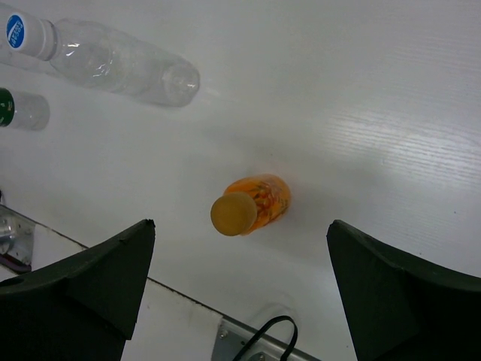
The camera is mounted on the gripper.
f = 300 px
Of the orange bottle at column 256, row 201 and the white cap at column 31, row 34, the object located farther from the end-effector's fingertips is the white cap.
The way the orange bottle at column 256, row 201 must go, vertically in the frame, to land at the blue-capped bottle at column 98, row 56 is up.
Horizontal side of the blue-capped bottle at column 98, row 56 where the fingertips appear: right
